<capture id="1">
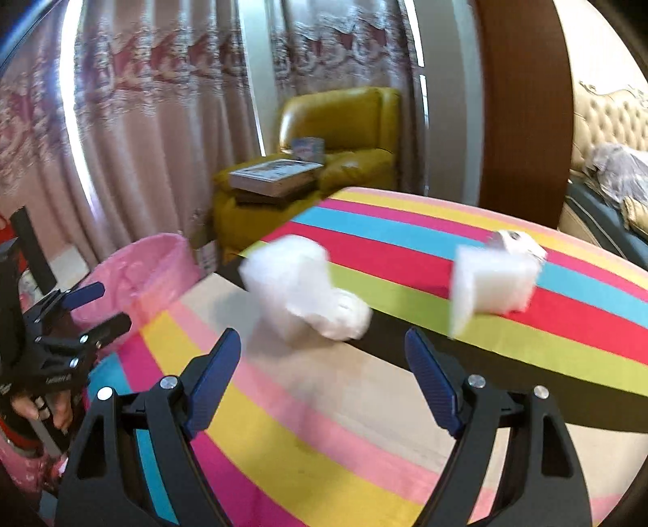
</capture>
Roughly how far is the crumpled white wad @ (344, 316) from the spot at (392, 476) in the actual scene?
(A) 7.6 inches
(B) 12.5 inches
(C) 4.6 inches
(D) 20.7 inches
(C) 4.6 inches
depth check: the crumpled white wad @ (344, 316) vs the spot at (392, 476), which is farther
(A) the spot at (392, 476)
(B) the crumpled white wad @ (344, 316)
(B) the crumpled white wad @ (344, 316)
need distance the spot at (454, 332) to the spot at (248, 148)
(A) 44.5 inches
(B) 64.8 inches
(B) 64.8 inches
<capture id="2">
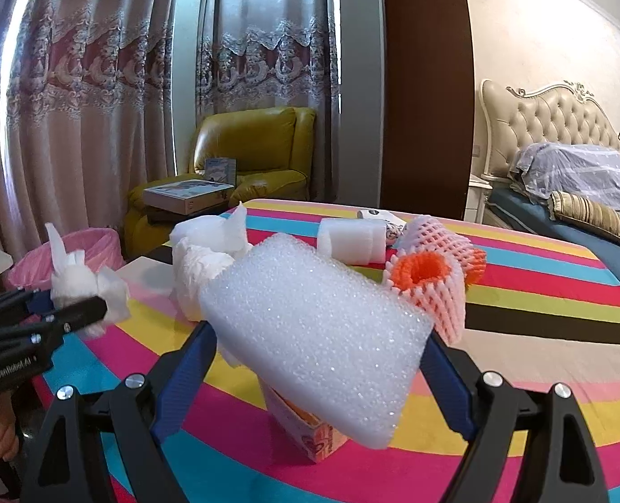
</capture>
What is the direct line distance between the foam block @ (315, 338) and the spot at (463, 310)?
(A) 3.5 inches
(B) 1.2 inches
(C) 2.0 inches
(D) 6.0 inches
(D) 6.0 inches
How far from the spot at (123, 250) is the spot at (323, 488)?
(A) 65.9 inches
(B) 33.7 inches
(A) 65.9 inches
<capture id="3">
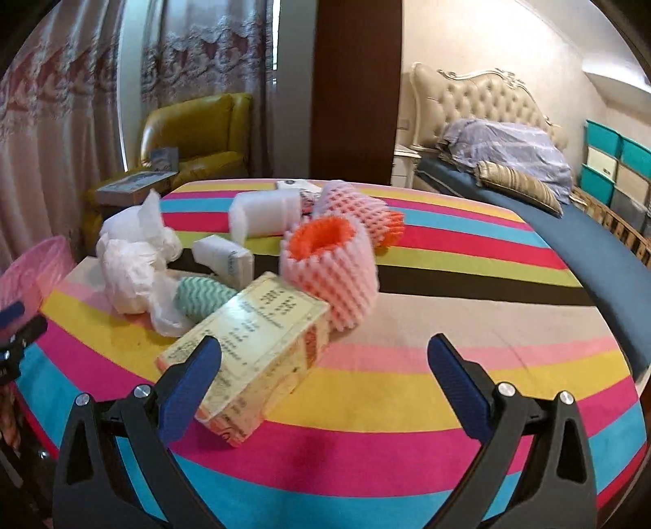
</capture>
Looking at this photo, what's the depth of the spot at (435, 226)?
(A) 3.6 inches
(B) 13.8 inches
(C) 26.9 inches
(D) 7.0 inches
(B) 13.8 inches
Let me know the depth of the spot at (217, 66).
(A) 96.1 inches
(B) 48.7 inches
(B) 48.7 inches
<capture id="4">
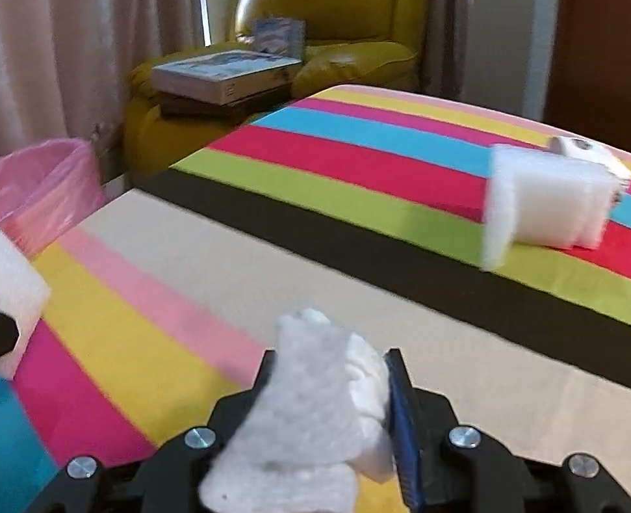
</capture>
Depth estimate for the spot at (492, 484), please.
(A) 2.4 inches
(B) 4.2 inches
(A) 2.4 inches
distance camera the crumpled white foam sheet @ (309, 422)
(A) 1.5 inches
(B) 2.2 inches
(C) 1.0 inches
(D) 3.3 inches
(D) 3.3 inches
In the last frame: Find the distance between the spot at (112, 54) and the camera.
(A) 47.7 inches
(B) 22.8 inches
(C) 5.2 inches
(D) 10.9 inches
(A) 47.7 inches
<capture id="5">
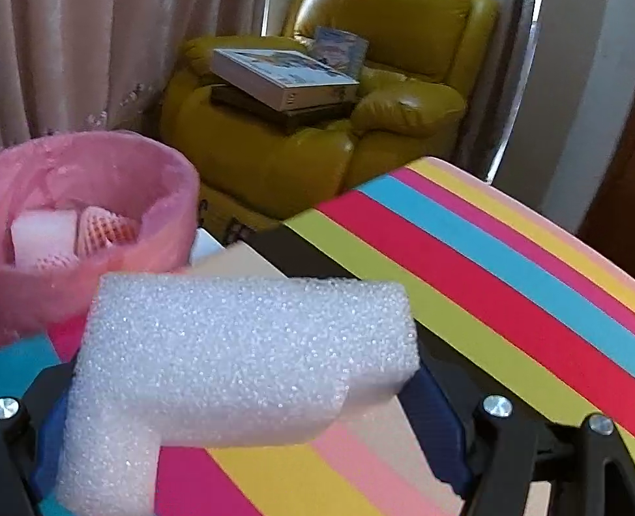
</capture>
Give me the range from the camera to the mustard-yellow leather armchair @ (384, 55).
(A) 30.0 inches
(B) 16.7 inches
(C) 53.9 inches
(C) 53.9 inches
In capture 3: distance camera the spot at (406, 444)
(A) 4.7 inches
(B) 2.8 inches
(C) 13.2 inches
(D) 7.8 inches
(A) 4.7 inches
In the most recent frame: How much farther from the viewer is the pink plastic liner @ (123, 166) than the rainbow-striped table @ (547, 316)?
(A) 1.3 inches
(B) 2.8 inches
(B) 2.8 inches
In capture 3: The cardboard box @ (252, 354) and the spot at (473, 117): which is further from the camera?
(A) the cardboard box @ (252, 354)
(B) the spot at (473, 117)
(B) the spot at (473, 117)
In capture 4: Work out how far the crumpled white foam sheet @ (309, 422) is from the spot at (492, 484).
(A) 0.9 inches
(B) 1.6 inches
(B) 1.6 inches
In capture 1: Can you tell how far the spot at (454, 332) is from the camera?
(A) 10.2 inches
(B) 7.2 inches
(B) 7.2 inches
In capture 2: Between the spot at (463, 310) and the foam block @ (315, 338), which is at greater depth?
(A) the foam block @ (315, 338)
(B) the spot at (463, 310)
(B) the spot at (463, 310)
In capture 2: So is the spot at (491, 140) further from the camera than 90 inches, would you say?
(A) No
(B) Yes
(A) No
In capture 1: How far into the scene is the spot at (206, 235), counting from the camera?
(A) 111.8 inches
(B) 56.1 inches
(B) 56.1 inches
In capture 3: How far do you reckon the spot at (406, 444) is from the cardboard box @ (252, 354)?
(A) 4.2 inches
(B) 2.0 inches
(A) 4.2 inches
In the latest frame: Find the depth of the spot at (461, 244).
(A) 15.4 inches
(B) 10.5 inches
(A) 15.4 inches
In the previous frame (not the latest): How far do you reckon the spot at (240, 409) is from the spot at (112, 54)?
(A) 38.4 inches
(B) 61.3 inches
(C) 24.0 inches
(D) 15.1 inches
(B) 61.3 inches
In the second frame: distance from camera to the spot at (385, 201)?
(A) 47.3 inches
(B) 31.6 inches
(B) 31.6 inches
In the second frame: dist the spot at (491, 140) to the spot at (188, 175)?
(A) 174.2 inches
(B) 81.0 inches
(B) 81.0 inches
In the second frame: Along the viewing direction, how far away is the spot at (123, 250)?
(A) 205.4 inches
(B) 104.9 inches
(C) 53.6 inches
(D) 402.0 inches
(C) 53.6 inches
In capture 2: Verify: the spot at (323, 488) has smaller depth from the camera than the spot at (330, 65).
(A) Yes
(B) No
(A) Yes
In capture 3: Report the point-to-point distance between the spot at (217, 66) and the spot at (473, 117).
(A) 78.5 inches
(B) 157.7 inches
(A) 78.5 inches
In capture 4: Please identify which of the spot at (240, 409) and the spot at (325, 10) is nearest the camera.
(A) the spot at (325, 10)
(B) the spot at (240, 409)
(B) the spot at (240, 409)
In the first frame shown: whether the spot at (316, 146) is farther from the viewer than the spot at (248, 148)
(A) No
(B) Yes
(A) No
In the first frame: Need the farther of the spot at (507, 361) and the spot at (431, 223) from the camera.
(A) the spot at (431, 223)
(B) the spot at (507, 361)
(A) the spot at (431, 223)
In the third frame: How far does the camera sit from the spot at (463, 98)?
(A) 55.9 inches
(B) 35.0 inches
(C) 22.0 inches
(A) 55.9 inches
